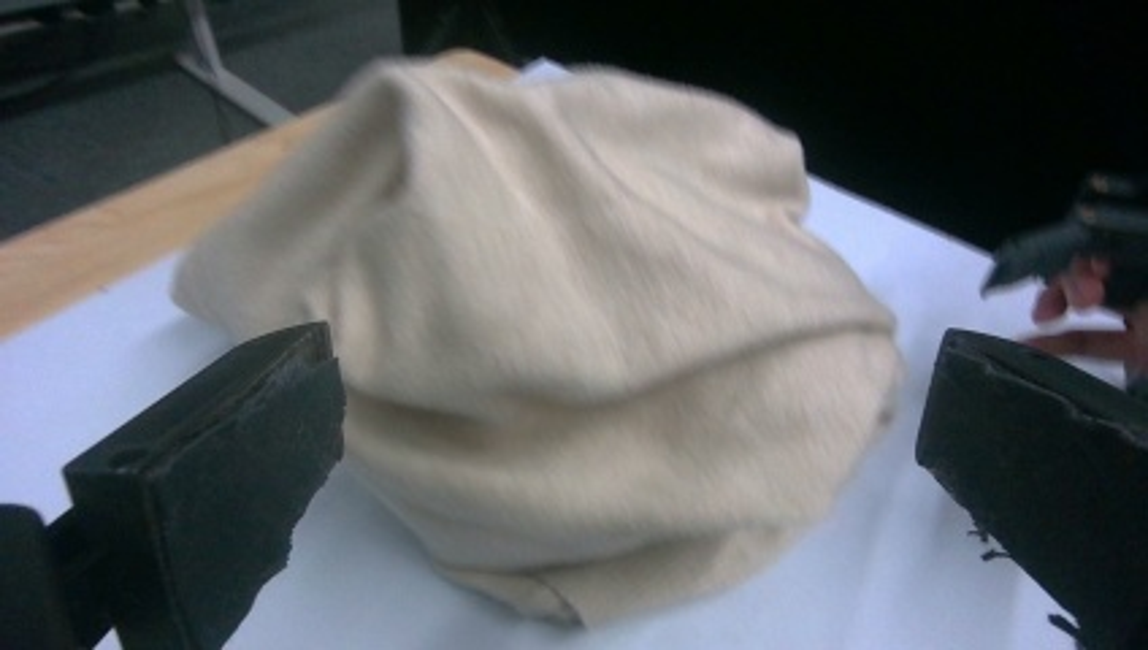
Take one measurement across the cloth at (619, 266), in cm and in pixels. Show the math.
Actual size ≈ 20.5 cm
Endpoints: (382, 500), (767, 122)
Apparent size = √((767 - 382)² + (500 - 122)²) = 540 px
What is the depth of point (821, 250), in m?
0.23
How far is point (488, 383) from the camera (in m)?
0.16
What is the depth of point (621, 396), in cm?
17.2
